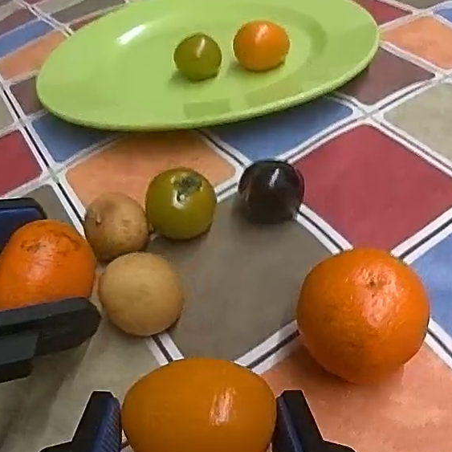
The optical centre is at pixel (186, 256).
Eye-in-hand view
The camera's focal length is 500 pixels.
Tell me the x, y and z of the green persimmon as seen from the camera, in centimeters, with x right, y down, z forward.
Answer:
(-0.5, -2.6, 18.4)
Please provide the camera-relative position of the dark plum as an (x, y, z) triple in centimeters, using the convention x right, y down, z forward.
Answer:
(2.8, -2.9, 18.1)
